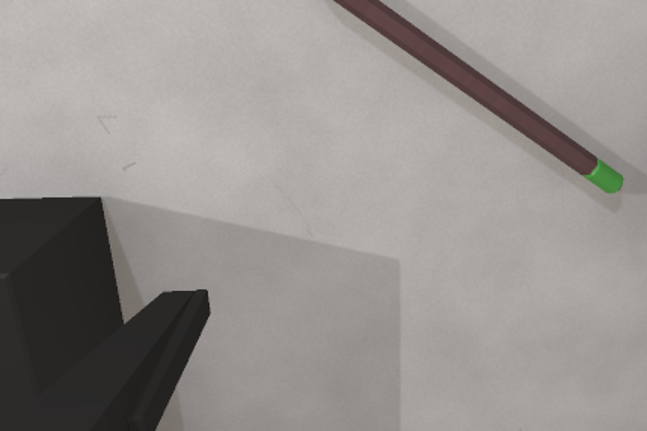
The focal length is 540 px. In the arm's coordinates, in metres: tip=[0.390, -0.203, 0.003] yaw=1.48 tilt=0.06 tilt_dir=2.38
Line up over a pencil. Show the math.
Pencil: pixel (465, 77)
Going straight down, the gripper lands at: (407, 181)
Offset right in the picture ~ 0.016 m
Offset up in the picture ~ 0.035 m
Picture right, in the arm's axes = (cos(yaw), sin(yaw)) = (cos(1.48), sin(1.48)) = (0.091, 0.996)
Picture up, in the arm's axes = (-sin(yaw), cos(yaw)) = (-0.996, 0.091)
Move = offset right * picture right + offset up * picture up = 0.016 * (0.091, 0.996) + 0.035 * (-0.996, 0.091) = (-0.033, 0.019) m
Goal = tip + move = (0.390, -0.203) + (-0.033, 0.019) = (0.357, -0.184) m
Length of the move = sqrt((-0.033)**2 + 0.019**2) = 0.038 m
Lined up already (within 0.02 m)? 0.038 >= 0.02, so no
